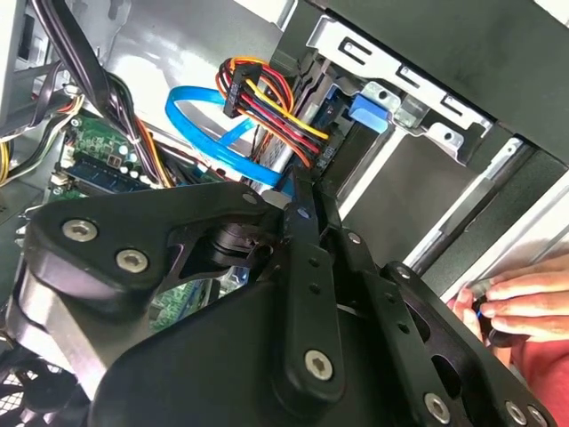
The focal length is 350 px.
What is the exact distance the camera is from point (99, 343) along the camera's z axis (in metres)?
0.063

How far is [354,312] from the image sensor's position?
0.307 feet

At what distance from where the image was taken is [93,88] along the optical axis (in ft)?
0.608

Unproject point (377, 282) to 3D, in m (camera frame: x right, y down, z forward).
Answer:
(0.026, 0.020, 0.098)

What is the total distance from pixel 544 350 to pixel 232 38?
0.659m

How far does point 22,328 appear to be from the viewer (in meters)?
0.073

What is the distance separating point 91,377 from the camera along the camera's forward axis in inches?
2.46

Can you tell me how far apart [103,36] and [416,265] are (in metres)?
0.232

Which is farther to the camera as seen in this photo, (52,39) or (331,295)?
(52,39)

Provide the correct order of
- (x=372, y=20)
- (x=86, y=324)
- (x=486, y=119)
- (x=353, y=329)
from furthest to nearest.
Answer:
(x=486, y=119) → (x=372, y=20) → (x=353, y=329) → (x=86, y=324)

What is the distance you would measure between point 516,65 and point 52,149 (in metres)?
0.342

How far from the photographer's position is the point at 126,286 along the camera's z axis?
0.211ft

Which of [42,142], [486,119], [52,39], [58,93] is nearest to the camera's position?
[486,119]

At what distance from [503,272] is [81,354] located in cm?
43.7

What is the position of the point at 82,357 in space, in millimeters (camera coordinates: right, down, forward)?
(-36, 26, 63)

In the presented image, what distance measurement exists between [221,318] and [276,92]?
0.508 feet

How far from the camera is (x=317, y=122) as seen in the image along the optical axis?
162mm

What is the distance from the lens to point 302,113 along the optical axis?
0.558ft

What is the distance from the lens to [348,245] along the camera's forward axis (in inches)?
4.71

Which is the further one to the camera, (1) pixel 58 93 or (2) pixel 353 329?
(1) pixel 58 93

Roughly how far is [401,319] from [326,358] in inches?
1.19

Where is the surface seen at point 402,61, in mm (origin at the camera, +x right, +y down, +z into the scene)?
(44, -55, 130)

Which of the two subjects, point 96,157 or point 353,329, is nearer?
point 353,329
